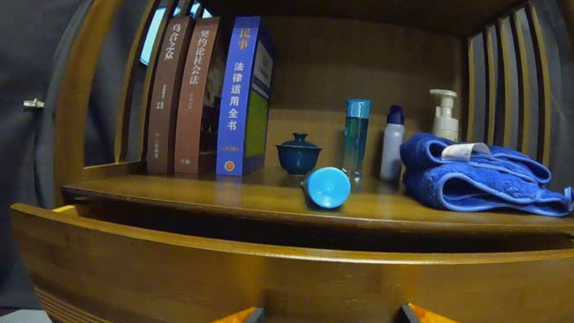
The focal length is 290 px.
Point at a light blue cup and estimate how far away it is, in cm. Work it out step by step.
Pixel: (327, 187)
Edge pixels: (307, 195), (349, 182)
Apparent size = sqrt((349 - 307)^2 + (195 - 182)^2) = 44 px
Real size ≈ 3.2 cm
Depth = focal length * real size / apparent size = 290 * 3.2 / 44 = 21.1 cm
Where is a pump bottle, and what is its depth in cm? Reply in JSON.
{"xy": [446, 114], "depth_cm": 42.7}
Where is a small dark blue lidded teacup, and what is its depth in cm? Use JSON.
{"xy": [298, 154], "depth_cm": 40.6}
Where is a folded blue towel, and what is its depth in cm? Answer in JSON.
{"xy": [478, 178], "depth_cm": 23.5}
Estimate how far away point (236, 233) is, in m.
0.20
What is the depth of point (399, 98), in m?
0.50
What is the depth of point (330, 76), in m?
0.49
